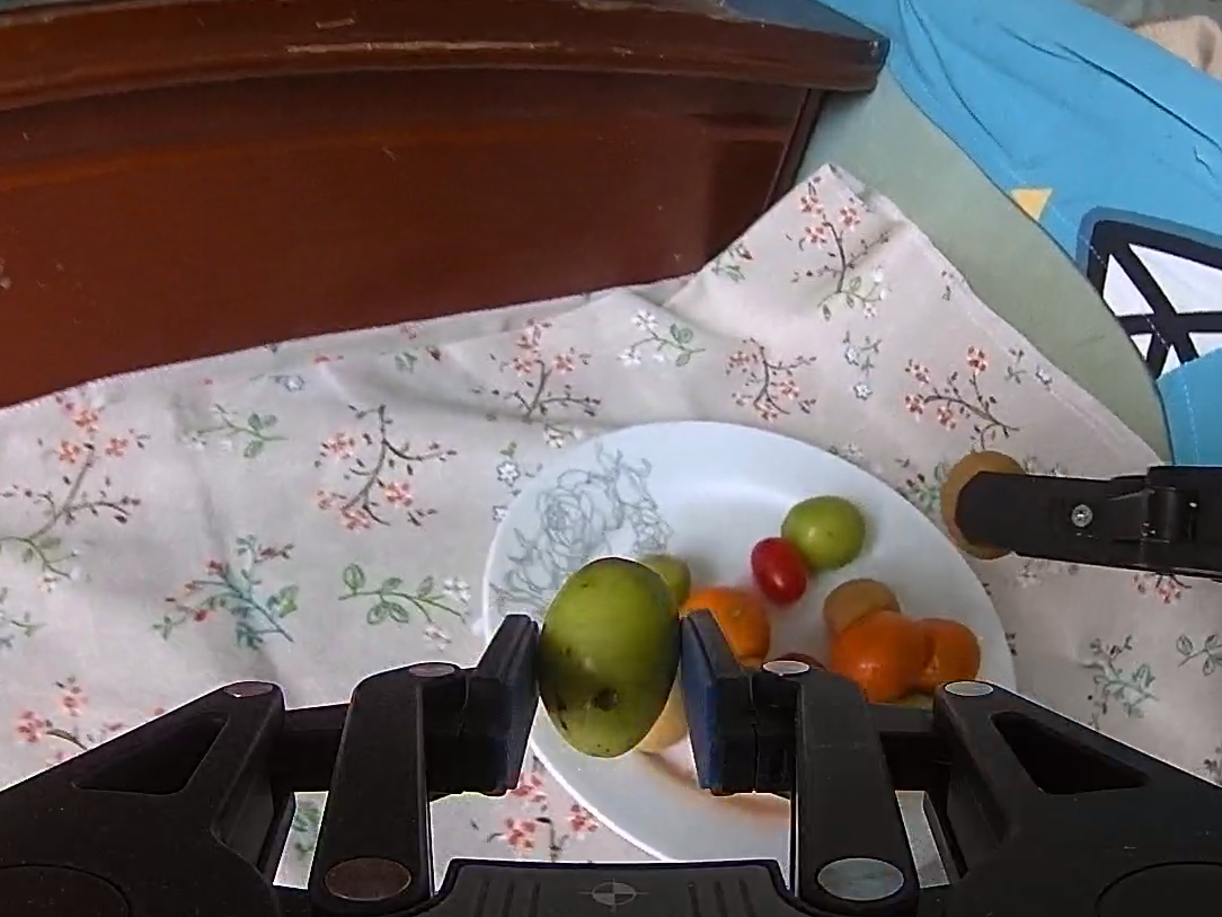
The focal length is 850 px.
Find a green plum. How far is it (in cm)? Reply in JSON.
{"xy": [611, 654], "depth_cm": 13.8}
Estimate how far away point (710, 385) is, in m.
0.404
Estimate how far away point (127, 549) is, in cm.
26.0
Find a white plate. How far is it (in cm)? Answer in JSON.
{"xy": [727, 465], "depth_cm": 35.8}
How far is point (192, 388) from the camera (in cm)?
31.0
